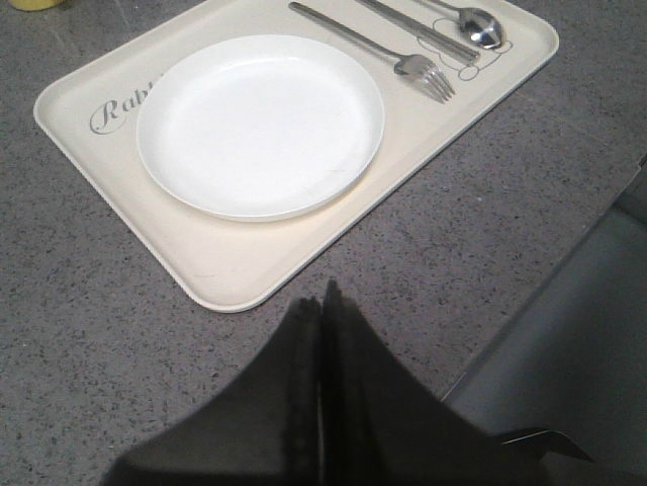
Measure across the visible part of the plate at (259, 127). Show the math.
Physical size ≈ 18.2 cm
Opposite edges: (136, 127), (383, 127)
Size in pixels = 383 - 136 = 247 px
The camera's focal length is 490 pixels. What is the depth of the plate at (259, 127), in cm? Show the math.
Distance from the camera = focal length × physical size / size in pixels = 490 × 18.2 / 247 = 36.1 cm
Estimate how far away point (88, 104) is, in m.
0.41
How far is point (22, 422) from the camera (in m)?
0.28
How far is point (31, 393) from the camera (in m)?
0.29
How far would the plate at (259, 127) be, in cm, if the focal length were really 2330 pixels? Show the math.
Distance from the camera = focal length × physical size / size in pixels = 2330 × 18.2 / 247 = 171.7 cm
